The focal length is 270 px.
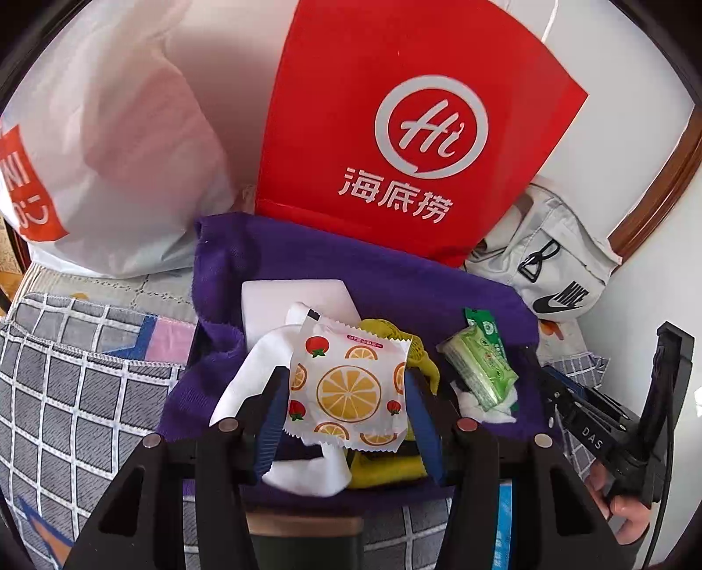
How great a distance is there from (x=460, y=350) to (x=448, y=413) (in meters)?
0.150

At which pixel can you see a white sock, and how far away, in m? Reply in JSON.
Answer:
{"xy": [255, 386], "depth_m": 0.128}

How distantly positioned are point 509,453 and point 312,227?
0.721 feet

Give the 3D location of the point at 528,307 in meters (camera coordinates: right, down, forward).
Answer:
(0.252, 0.003, 0.315)

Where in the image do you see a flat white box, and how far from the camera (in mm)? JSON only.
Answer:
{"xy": [269, 303], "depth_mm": 171}

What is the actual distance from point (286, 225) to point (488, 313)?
24.5 centimetres

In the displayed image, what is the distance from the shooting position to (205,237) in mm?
167

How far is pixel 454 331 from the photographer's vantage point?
0.264 m

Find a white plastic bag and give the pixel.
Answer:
[110, 154]

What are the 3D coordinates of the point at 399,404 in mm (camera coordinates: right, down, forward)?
(25, 47, 120)

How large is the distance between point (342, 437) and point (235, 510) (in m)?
0.074

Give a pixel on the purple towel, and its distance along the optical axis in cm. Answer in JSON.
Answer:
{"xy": [395, 281], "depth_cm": 25.9}

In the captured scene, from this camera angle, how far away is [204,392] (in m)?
0.132

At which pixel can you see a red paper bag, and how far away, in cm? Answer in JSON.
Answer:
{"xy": [417, 132], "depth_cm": 15.6}

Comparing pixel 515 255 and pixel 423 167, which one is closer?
pixel 423 167

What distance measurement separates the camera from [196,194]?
0.162 m

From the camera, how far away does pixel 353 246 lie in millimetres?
237

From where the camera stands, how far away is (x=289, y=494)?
0.113m

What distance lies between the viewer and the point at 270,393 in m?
0.091

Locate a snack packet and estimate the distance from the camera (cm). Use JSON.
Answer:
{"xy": [351, 386], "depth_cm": 11.9}

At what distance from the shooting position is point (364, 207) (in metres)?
0.214

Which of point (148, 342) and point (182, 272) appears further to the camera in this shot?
point (182, 272)

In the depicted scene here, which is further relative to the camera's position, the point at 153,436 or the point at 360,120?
the point at 360,120
